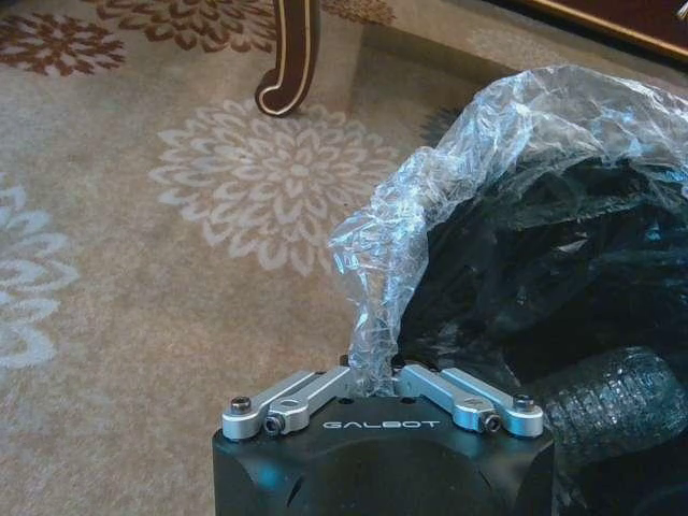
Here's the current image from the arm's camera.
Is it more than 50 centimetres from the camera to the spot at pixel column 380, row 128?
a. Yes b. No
a
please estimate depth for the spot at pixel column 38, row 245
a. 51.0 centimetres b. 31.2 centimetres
a
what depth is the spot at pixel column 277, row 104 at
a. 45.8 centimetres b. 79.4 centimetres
b
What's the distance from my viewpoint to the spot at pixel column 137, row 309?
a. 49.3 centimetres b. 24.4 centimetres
a
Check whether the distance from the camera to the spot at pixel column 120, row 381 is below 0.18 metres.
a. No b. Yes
a
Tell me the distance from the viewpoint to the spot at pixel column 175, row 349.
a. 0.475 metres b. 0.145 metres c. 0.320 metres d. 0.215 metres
a
